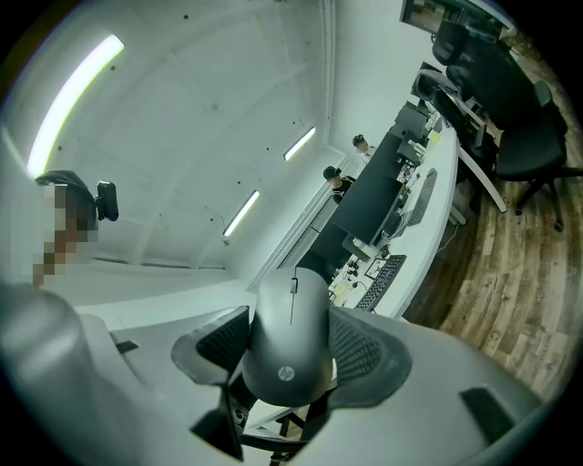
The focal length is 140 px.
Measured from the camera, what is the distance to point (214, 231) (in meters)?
3.22

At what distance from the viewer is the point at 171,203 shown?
1.98 meters

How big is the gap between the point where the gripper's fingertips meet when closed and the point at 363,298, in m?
0.73

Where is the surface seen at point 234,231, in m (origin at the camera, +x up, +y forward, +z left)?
(0.105, 3.684, 1.596)

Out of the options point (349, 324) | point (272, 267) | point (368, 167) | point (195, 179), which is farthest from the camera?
point (272, 267)

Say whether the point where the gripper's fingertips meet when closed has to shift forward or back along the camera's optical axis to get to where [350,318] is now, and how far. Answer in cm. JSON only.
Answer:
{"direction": "back", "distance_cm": 2.7}

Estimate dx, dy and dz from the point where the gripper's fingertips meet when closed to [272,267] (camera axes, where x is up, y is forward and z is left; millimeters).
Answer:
(-847, 3694, 519)

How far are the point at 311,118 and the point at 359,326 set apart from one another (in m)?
4.81

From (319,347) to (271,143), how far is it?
12.460ft

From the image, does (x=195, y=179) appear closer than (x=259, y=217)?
Yes

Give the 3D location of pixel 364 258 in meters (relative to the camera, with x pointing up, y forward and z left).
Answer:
(-0.185, 0.993, -0.575)

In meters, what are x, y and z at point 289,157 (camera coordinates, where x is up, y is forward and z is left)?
(1.863, 2.994, 0.053)

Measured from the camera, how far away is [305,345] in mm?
84

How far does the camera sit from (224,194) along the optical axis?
2866 mm

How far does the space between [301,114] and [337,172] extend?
286.3 centimetres

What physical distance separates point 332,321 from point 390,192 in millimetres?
1046

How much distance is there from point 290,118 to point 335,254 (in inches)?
139.68

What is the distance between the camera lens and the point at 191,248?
288.1 cm

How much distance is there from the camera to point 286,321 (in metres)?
0.09

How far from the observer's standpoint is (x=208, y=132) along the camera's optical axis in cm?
174.9

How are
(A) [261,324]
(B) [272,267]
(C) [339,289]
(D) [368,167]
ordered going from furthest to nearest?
(B) [272,267] > (C) [339,289] > (D) [368,167] > (A) [261,324]

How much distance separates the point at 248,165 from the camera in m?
2.90

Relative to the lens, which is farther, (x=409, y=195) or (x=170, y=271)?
(x=170, y=271)

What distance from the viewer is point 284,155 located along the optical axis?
2.88 m

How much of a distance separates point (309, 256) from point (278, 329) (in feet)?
4.34

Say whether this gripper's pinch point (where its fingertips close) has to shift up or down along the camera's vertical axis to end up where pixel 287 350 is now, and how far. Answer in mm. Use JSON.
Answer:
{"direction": "down", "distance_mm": 29}
